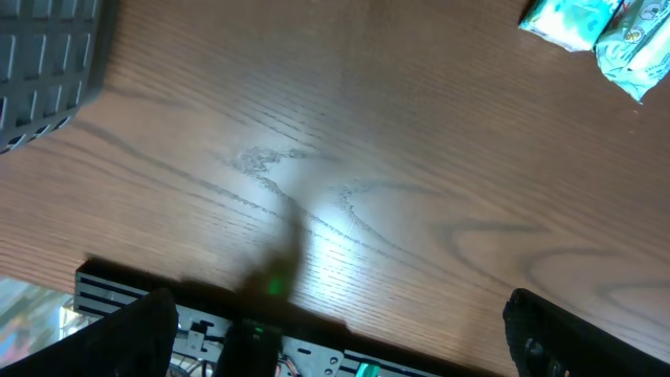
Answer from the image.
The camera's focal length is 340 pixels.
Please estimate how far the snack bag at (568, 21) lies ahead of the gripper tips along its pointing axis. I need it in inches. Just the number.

7.9

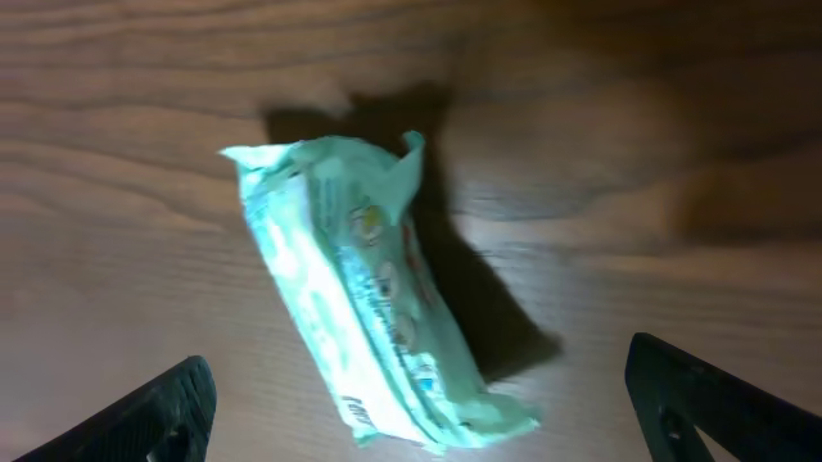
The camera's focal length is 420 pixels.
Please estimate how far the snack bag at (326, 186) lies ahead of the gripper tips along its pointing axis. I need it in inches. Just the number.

1.4

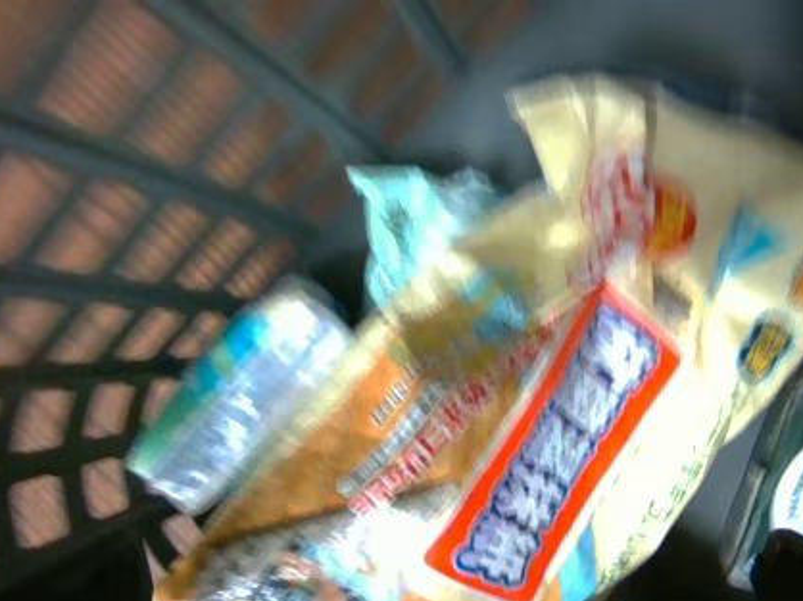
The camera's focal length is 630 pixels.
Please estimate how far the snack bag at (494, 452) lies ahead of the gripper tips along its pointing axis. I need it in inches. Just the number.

2.8

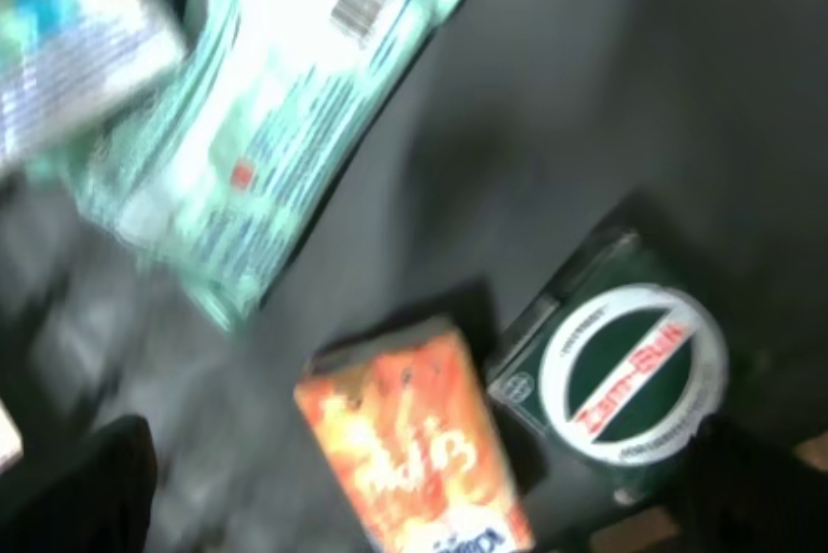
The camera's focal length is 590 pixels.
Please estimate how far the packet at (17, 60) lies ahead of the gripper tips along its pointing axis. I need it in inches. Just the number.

3.0

